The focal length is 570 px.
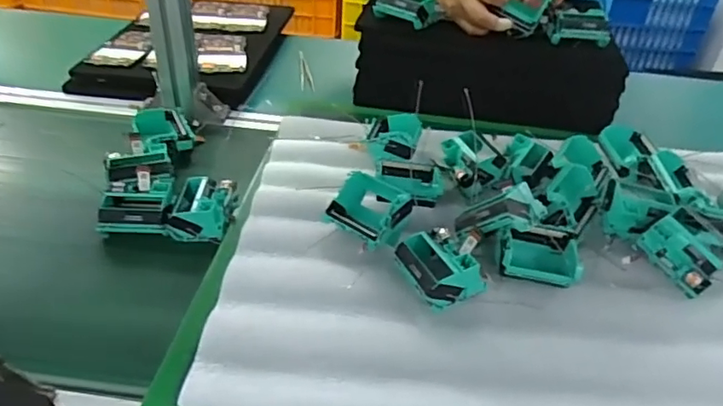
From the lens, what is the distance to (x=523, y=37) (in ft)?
2.483

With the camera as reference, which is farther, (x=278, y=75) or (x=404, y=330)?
(x=278, y=75)

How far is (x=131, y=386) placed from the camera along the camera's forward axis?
0.463 meters

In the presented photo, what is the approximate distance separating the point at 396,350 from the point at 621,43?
135.4cm

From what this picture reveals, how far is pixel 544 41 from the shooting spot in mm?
759

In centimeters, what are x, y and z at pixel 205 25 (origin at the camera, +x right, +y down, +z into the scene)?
(-25.7, -29.4, 93.5)

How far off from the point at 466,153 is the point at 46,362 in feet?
1.433

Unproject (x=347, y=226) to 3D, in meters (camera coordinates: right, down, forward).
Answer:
(-0.013, 0.022, 0.527)

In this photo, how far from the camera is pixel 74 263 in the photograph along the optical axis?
1.719 feet

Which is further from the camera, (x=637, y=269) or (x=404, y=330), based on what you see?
(x=637, y=269)

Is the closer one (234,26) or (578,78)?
(578,78)

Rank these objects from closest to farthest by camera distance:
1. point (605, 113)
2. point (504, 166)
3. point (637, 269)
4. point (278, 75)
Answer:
point (637, 269) → point (504, 166) → point (605, 113) → point (278, 75)

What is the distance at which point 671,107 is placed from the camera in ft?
3.339

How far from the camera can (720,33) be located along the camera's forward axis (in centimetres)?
151.4

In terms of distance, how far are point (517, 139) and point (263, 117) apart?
34.6 centimetres

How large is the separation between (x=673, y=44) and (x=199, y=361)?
5.027 feet

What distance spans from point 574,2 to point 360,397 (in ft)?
2.380

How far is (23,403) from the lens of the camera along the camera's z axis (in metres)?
0.306

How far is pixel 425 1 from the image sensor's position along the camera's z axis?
73.7 centimetres

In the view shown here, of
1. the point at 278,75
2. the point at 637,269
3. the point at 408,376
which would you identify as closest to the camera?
the point at 408,376

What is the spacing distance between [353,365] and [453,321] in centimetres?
9.2

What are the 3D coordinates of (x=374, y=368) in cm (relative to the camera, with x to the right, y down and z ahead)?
(1.0, 12.6, 43.2)

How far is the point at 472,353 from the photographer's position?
440 millimetres
